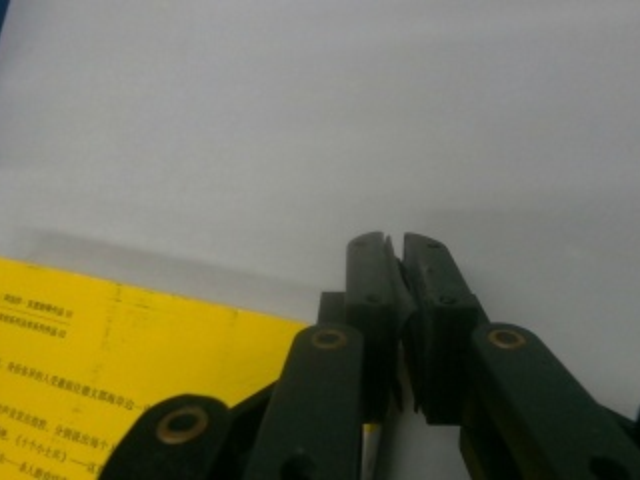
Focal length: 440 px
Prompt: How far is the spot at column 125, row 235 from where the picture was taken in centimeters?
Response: 15.6 centimetres

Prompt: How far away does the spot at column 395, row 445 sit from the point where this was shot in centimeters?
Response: 10.7 centimetres

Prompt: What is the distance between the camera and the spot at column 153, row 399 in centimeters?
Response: 9.4 centimetres

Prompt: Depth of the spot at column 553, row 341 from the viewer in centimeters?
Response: 10.0 centimetres

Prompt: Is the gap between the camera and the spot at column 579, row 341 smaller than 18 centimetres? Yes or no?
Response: Yes

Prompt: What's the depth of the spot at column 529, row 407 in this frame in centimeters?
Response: 5.2 centimetres

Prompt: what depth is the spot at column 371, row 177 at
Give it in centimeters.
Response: 12.7 centimetres

